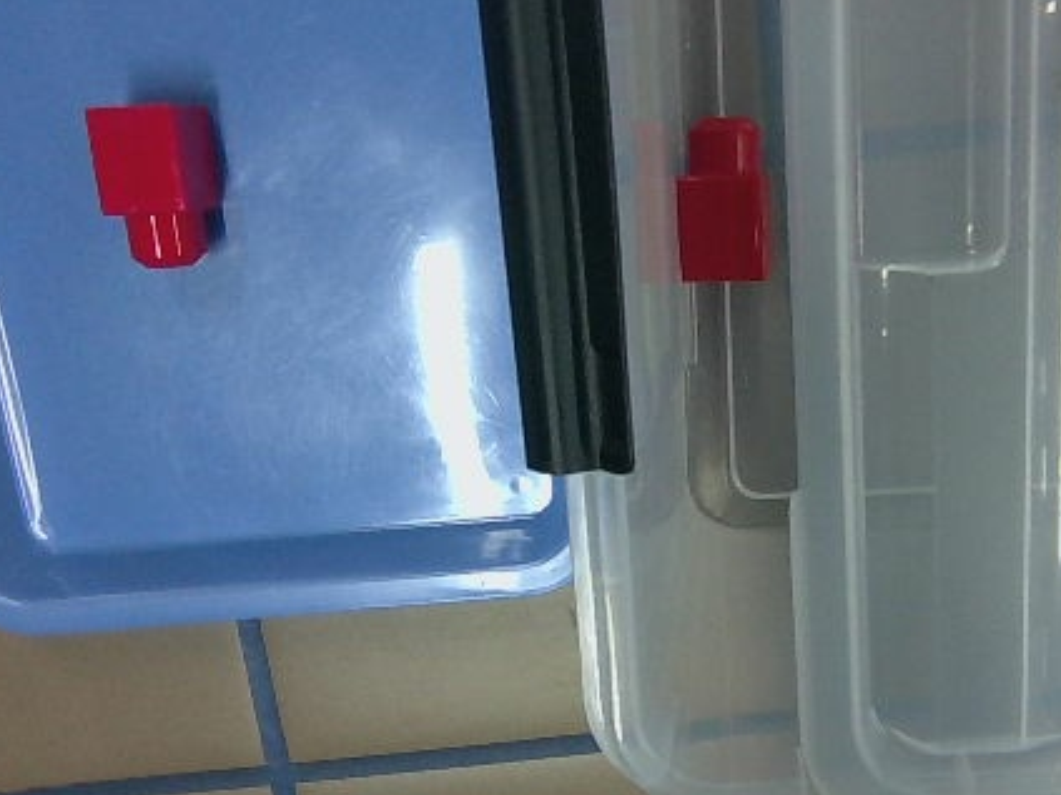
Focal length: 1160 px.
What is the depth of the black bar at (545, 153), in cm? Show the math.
Physical span ≈ 2.6 cm
Edges: (498, 158), (610, 147)
Apparent span = √((610 − 498)² + (158 − 147)²) = 113 px
Depth = focal length × physical span ÷ apparent span = 1160 × 2.6 ÷ 113 = 26.7 cm
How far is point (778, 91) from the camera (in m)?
0.433
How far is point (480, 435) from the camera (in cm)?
46.5
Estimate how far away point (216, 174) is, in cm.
43.8
